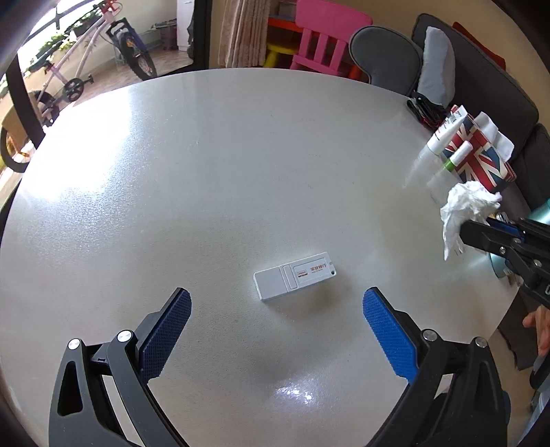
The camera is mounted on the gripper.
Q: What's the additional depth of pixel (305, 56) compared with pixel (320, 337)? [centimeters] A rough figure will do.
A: Pixel (305, 56) is farther by 66 centimetres.
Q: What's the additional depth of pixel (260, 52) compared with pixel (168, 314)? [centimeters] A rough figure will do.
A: Pixel (260, 52) is farther by 82 centimetres.
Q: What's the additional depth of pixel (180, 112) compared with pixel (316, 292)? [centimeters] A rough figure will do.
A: Pixel (180, 112) is farther by 7 centimetres.
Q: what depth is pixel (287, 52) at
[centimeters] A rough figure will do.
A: Roughly 87 centimetres from the viewpoint.
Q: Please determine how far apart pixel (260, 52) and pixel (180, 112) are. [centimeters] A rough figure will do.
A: Looks like 115 centimetres.
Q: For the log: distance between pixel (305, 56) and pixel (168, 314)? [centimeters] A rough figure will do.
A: That's roughly 119 centimetres.
